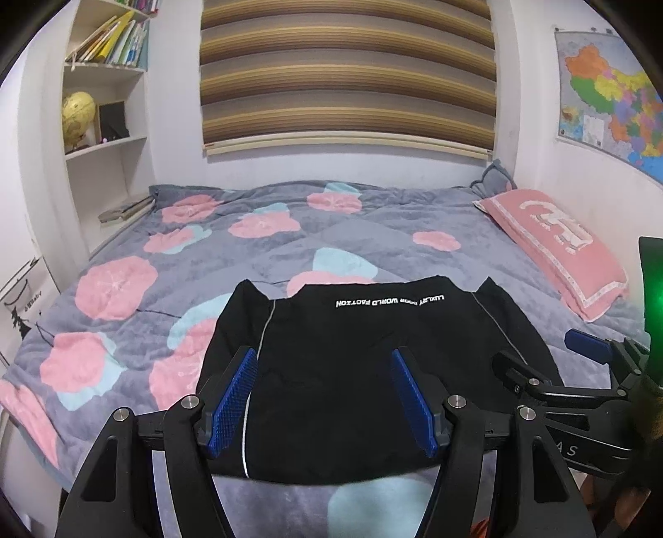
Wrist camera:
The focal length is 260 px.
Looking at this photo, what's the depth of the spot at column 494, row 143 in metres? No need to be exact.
The depth is 0.94 m.
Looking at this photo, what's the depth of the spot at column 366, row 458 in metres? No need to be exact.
The depth is 0.23 m.
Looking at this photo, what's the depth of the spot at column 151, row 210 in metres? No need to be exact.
The depth is 0.97 m.
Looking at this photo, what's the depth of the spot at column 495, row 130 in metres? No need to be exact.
The depth is 0.90 m.
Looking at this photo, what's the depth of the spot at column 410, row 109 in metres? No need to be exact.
The depth is 0.88 m.
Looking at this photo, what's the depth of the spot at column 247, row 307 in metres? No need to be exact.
The depth is 0.39 m.
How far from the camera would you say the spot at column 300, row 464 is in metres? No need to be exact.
Maybe 0.22 m.
